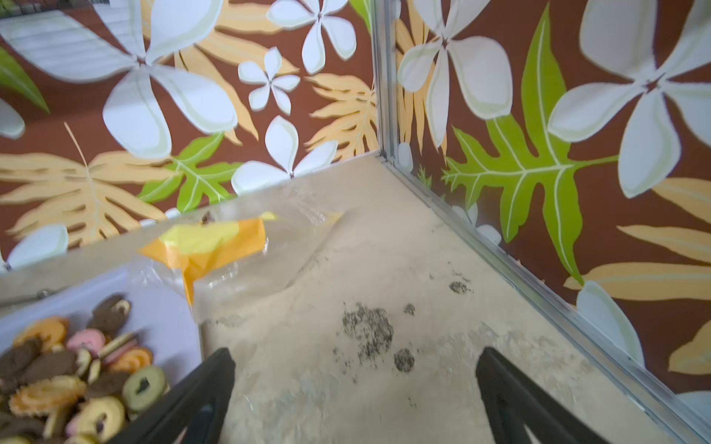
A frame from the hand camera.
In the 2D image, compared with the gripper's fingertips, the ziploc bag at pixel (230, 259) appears higher.
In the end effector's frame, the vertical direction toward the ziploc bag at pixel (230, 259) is down.
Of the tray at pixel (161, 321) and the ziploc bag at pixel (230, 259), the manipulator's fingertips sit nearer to the ziploc bag.
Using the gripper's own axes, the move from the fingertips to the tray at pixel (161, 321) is 0.221 m left, 0.134 m down and 0.142 m forward.
